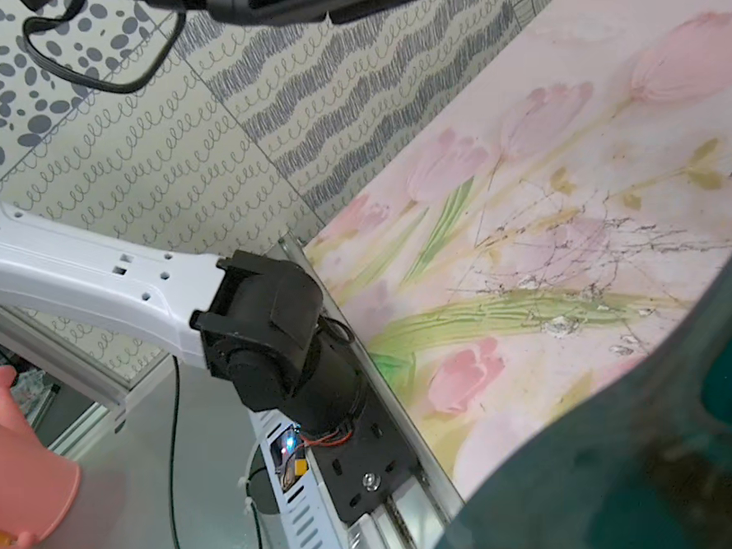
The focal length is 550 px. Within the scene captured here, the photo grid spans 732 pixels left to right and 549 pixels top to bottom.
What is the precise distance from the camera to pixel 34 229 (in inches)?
15.29

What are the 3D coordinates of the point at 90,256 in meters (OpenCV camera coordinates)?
(-0.186, -0.010, 0.384)

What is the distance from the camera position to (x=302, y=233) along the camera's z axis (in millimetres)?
738

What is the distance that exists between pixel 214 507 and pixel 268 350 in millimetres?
211

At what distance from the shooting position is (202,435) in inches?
22.59

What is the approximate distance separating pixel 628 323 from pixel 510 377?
8.7 centimetres

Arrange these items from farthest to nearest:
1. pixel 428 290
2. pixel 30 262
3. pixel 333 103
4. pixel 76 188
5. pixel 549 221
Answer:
pixel 333 103 > pixel 76 188 > pixel 428 290 > pixel 549 221 > pixel 30 262

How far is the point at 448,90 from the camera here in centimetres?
73.7

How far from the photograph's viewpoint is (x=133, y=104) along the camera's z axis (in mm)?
607

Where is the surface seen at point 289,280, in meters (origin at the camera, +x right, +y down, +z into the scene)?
(-0.054, 0.005, 0.398)

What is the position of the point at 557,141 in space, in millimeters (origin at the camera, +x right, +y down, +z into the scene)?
(180, -115, 521)

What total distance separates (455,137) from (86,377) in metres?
0.526

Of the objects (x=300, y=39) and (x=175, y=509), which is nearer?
(x=175, y=509)

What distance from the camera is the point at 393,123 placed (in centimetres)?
72.6

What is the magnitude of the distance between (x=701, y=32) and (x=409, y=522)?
46.1 centimetres

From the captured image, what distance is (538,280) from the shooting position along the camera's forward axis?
0.434 meters

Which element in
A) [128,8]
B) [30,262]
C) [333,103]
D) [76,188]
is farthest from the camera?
[333,103]

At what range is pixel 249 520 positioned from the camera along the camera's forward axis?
1.515 ft

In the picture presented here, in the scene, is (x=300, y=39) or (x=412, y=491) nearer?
(x=412, y=491)

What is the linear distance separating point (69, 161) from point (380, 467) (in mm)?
452

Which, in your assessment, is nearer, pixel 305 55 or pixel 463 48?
pixel 305 55

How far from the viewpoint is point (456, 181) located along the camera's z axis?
578 millimetres

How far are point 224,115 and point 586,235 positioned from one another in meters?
0.419
